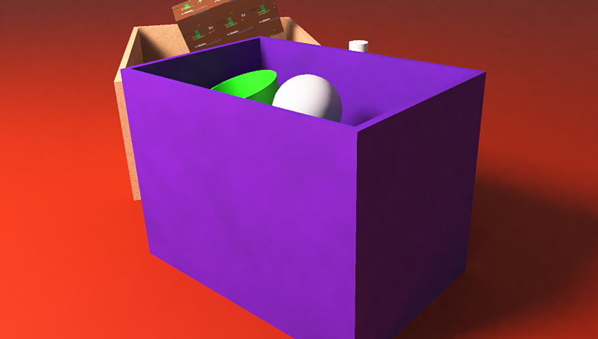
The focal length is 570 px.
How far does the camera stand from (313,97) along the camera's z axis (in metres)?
0.547

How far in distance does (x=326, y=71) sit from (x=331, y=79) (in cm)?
1.0

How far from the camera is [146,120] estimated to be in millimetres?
581

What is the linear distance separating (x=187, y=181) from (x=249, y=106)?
13.8 centimetres

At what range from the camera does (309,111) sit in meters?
0.545

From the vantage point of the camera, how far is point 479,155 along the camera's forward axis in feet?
2.967

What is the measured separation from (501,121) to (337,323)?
69.3 cm

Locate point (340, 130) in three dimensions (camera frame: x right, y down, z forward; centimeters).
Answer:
(3.0, -2.8, 40.7)

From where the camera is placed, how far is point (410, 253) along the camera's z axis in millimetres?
510

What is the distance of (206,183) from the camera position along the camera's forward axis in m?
0.545

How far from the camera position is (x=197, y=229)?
584 millimetres

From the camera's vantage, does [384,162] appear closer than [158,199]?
Yes

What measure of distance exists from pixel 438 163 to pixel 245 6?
22.90 inches

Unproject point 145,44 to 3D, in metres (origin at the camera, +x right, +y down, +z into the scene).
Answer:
(-0.294, -0.239, 1.097)

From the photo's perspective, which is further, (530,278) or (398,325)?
(530,278)

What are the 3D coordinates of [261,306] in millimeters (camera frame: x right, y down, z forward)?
(-36, 132, 551)

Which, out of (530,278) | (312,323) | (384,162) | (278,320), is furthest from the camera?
(530,278)

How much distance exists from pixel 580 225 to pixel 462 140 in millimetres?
272

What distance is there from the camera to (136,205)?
2.580 ft

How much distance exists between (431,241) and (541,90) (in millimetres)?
807

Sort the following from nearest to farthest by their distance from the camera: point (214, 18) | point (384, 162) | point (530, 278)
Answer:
point (384, 162) → point (530, 278) → point (214, 18)

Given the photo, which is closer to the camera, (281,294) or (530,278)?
(281,294)

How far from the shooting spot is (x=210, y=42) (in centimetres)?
99.8
